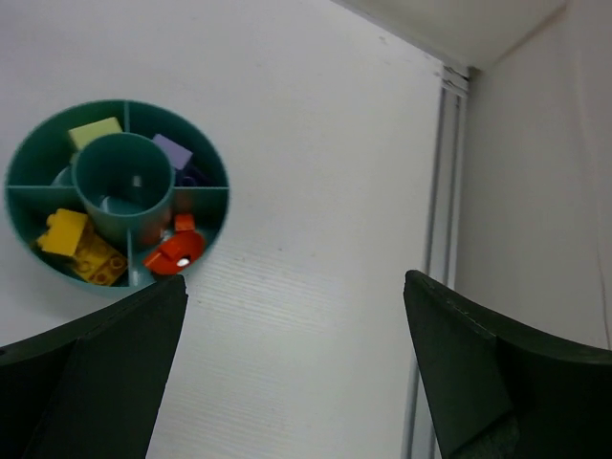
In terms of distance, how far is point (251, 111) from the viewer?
0.439 m

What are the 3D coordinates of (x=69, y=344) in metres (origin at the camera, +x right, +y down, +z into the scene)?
(-0.051, 0.024, 0.080)

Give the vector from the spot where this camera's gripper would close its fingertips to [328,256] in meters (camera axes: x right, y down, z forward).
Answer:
(0.028, 0.008, 0.271)

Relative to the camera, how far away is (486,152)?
1.817ft

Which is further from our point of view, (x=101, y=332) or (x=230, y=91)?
(x=230, y=91)

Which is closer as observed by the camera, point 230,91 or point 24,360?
point 24,360

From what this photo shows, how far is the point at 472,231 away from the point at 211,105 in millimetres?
374

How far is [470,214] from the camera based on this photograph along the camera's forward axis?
20.77 inches

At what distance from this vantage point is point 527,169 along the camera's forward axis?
0.476 m

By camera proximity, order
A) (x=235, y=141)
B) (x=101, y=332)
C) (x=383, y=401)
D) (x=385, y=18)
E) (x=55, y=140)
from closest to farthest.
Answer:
(x=101, y=332) → (x=55, y=140) → (x=383, y=401) → (x=235, y=141) → (x=385, y=18)

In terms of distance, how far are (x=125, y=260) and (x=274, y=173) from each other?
189mm

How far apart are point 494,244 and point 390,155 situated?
0.175 metres

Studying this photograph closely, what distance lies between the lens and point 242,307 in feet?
1.215

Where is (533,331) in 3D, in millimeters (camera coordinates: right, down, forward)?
(52, 23, 87)

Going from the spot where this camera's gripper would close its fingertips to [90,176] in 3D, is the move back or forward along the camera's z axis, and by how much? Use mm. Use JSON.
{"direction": "forward", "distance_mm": 120}

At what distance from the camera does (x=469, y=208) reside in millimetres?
533

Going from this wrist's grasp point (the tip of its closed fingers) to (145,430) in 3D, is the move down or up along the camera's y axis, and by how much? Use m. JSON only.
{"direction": "down", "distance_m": 0.040}

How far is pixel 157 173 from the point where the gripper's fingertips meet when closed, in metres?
0.192

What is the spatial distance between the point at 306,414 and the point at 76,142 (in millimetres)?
304

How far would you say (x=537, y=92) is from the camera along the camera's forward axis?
508mm

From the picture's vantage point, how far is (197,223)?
348 millimetres

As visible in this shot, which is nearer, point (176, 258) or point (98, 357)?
point (98, 357)

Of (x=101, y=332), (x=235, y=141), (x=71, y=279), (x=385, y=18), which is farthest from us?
(x=385, y=18)

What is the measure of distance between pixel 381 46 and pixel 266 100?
0.726 ft

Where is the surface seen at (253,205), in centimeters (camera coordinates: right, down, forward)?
(-5.8, -2.9, 40.6)

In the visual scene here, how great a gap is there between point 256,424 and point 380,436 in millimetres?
130

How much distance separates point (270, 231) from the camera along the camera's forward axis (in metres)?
0.404
